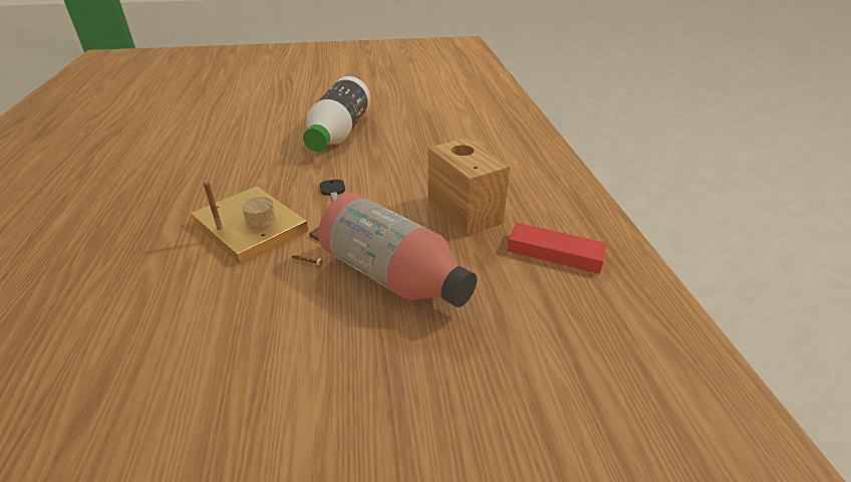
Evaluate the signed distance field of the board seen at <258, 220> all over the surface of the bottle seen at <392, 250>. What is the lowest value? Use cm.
5
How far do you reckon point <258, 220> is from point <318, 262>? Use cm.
8
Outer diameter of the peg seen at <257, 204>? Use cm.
3
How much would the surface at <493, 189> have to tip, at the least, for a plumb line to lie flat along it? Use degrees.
0
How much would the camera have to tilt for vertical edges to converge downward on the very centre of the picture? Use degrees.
53
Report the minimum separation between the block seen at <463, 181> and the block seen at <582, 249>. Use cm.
2
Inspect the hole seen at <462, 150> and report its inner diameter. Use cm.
2
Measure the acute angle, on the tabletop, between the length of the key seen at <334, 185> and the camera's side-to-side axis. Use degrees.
76
